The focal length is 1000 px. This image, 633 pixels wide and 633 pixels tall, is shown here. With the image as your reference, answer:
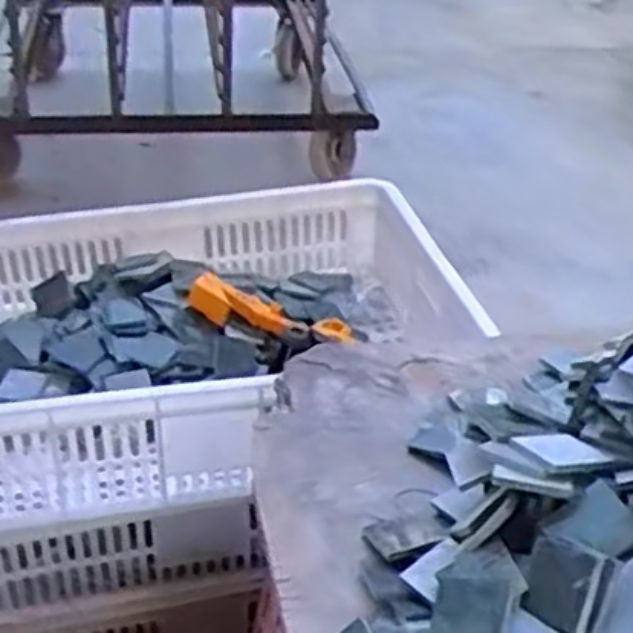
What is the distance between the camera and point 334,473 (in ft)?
2.582

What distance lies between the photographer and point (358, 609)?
2.210 feet

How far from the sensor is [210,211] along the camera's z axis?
1207mm

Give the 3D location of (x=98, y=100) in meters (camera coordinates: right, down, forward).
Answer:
(-0.489, -0.485, 2.267)

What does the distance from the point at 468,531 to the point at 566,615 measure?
0.103 metres

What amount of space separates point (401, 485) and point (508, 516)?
0.134m

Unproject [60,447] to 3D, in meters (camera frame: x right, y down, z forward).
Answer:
(-0.245, 0.125, 0.949)

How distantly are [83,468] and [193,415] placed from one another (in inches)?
4.86

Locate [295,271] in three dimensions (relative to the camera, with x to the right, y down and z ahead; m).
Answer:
(-0.026, -0.057, 1.277)

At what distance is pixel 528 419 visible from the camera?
2.347ft

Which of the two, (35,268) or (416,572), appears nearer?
(416,572)

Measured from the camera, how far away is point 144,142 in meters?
1.834

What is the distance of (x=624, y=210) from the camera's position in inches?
93.61

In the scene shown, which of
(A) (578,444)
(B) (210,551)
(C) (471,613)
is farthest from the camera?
(B) (210,551)

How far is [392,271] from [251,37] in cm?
106.8

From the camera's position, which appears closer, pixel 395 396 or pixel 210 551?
pixel 395 396

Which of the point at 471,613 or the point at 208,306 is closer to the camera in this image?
the point at 471,613

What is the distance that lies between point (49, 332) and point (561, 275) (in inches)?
50.90

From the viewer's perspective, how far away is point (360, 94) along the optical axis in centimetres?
200.7

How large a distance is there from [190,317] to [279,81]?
1.291 metres

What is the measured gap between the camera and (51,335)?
3.671 feet

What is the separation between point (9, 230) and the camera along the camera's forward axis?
1116 mm

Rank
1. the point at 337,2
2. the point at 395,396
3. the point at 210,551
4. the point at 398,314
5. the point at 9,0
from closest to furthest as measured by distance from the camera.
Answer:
the point at 395,396, the point at 210,551, the point at 398,314, the point at 9,0, the point at 337,2
